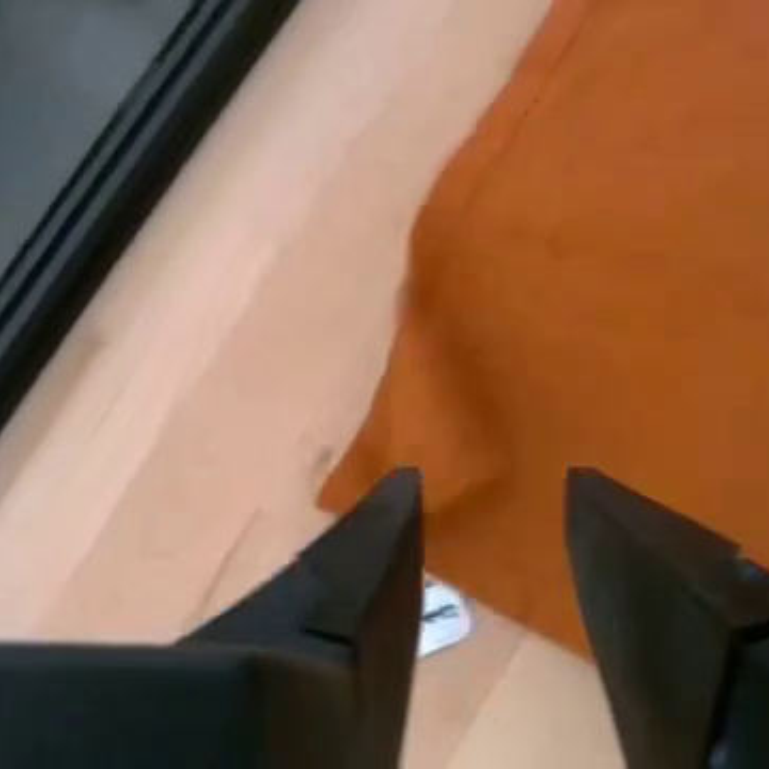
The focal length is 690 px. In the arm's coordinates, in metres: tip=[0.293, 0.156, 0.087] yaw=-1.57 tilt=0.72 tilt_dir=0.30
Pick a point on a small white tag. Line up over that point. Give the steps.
Small white tag: pixel (447, 620)
Spot straight below the gripper: (553, 563)
Offset right in the image ≈ -0.031 m
Offset up in the image ≈ -0.015 m
Image right, in the arm's axes = (cos(yaw), sin(yaw)) = (cos(-1.57), sin(-1.57)) = (0.001, -1.000)
Image up, in the arm's axes = (-sin(yaw), cos(yaw)) = (1.000, 0.001)
Move = offset right × image right + offset up × image up = -0.031 × (0.001, -1.000) + (-0.015) × (1.000, 0.001) = (-0.015, 0.031) m
New position = tip + move = (0.293, 0.156) + (-0.015, 0.031) = (0.278, 0.187) m
Distance to move = √((-0.015)² + 0.031²) = 0.034 m
Lined up before the move (within 0.02 m)? 0.034 ≥ 0.02, so no
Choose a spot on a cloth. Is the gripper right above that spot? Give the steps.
Cloth: pixel (755, 302)
Spot straight below the gripper: (553, 563)
Offset right in the image ≈ 0.063 m
Offset up in the image ≈ 0.071 m
Image right, in the arm's axes = (cos(yaw), sin(yaw)) = (cos(-1.57), sin(-1.57)) = (0.001, -1.000)
Image up, in the arm's axes = (-sin(yaw), cos(yaw)) = (1.000, 0.001)
Move = offset right × image right + offset up × image up = 0.063 × (0.001, -1.000) + 0.071 × (1.000, 0.001) = (0.071, -0.063) m
New position = tip + move = (0.293, 0.156) + (0.071, -0.063) = (0.364, 0.093) m
Distance to move = √(0.071² + (-0.063)²) = 0.095 m
Lined up (within 0.02 m)? 0.095 ≥ 0.02, so no
